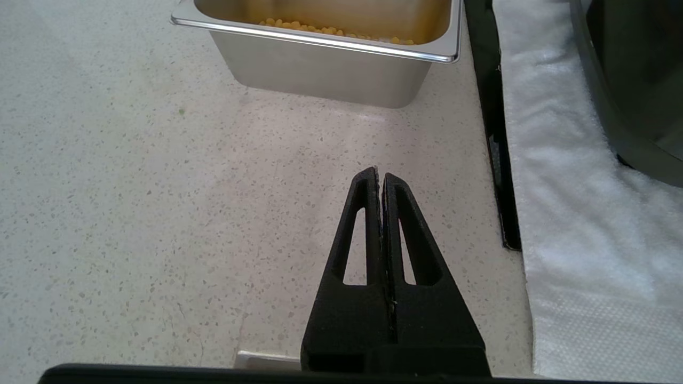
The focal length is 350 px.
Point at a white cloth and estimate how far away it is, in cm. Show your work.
Position in the image: (576, 213)
Edge pixels: (515, 199), (664, 182)
Size in pixels = √((664 − 515)² + (199 − 182)²) = 150 px
Physical size ≈ 12.6 cm
Distance = focal length × physical size / size in pixels = 350 × 12.6 / 150 = 29.4 cm
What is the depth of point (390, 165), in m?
0.303
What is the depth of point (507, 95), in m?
0.322
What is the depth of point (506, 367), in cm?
23.2
